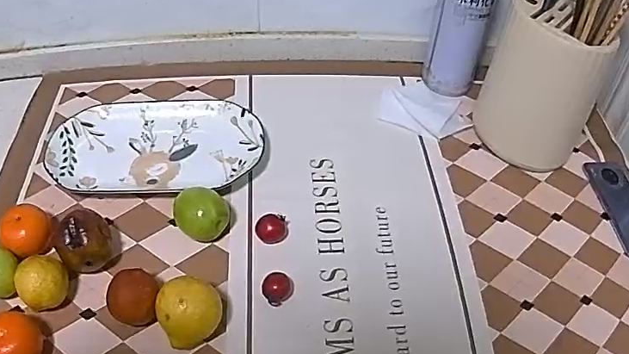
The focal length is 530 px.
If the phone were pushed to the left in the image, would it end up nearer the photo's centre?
yes
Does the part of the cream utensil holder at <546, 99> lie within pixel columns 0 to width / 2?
no
